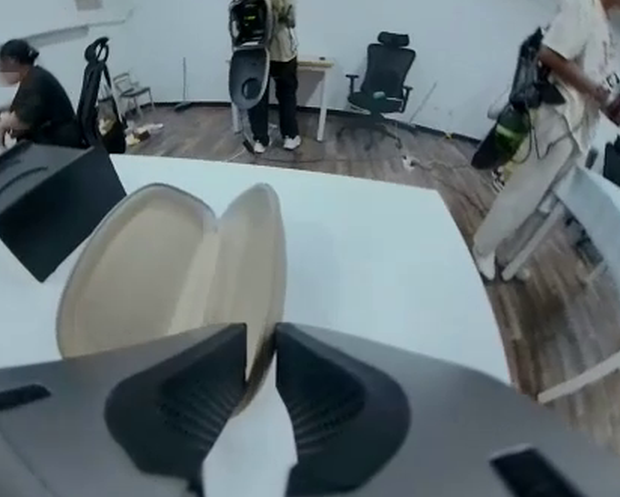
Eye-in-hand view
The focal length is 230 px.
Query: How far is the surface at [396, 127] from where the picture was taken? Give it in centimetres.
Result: 257.7
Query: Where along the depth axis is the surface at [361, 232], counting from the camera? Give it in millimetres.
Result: 254
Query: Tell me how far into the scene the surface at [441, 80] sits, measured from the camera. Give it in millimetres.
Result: 2215
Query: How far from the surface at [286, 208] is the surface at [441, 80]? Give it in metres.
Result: 3.216
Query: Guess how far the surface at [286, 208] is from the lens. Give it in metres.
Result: 0.259
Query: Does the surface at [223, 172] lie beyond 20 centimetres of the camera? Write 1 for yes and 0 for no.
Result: 1
